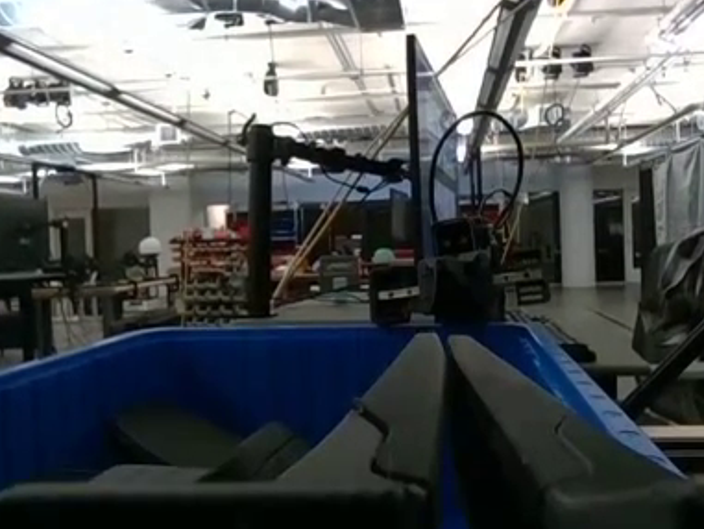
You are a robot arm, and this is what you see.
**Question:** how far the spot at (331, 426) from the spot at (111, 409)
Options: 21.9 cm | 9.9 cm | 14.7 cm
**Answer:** 21.9 cm

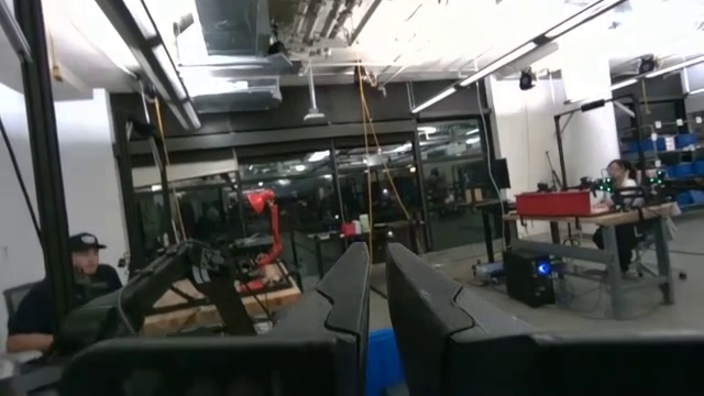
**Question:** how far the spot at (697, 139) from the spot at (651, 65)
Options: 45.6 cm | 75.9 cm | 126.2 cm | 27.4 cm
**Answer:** 126.2 cm

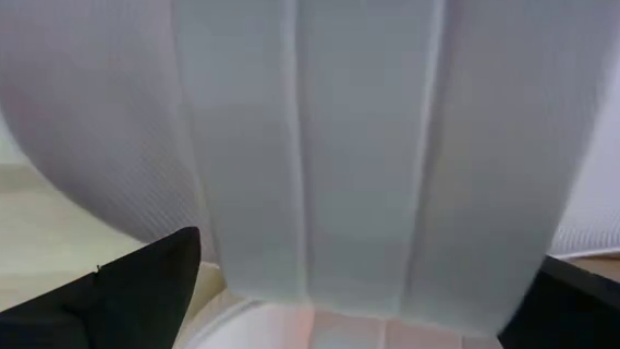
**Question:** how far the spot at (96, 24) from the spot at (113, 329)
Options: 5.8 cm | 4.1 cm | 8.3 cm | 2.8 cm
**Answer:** 8.3 cm

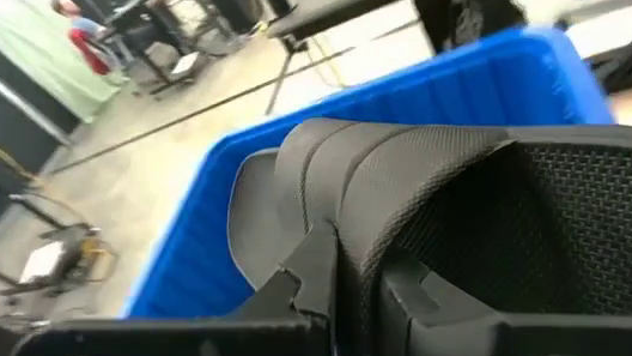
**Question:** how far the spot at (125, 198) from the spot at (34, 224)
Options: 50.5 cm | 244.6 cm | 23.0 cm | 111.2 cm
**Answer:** 111.2 cm

